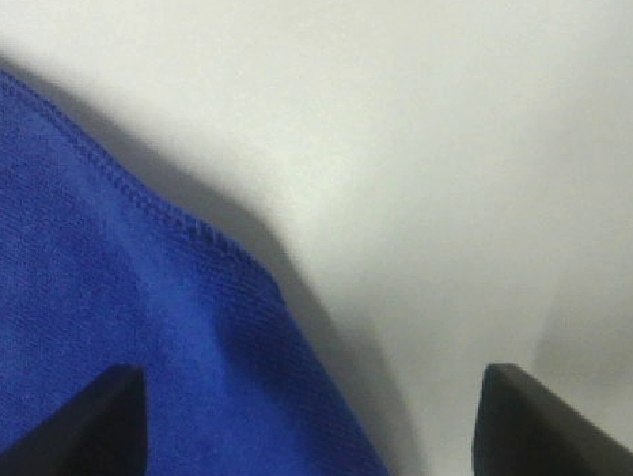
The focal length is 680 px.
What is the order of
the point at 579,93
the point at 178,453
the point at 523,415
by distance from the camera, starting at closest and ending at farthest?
1. the point at 523,415
2. the point at 579,93
3. the point at 178,453

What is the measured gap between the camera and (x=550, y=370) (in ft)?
0.490

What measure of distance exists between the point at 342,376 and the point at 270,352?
21 millimetres

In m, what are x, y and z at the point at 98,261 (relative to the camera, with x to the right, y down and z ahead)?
(-0.053, 0.006, 0.166)

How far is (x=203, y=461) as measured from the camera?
0.165m

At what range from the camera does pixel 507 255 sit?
14.8 centimetres

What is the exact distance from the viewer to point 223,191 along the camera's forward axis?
0.161m

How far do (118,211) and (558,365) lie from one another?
105 mm

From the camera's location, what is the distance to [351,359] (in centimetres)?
16.0

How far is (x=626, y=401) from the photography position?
147 millimetres

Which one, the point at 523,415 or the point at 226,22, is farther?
the point at 226,22

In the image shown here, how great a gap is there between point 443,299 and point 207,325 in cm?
5.4

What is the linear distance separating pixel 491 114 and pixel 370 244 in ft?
0.126

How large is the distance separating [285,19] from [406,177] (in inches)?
1.75

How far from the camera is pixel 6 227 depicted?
0.172 metres

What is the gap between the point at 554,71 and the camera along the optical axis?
0.141 meters

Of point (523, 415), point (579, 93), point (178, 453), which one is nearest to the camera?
point (523, 415)

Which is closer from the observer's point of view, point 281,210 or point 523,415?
point 523,415

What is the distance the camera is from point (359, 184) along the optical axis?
15.3cm

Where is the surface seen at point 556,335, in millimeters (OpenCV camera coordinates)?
(52, 21, 148)

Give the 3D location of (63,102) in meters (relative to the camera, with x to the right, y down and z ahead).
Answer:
(-0.062, -0.033, 0.168)

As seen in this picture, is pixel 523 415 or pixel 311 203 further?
pixel 311 203
